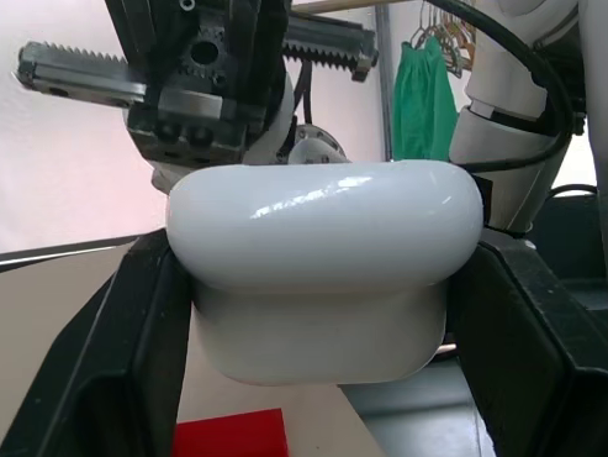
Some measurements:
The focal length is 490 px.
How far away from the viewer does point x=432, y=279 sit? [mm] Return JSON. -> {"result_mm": 81}
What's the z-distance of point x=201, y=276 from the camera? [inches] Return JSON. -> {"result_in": 3.1}
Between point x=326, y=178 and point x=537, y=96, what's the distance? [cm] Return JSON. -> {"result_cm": 24.1}
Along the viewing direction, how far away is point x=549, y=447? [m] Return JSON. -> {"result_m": 0.067}
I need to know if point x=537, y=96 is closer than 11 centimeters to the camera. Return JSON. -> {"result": false}
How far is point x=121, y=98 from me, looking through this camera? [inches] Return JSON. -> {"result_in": 5.2}
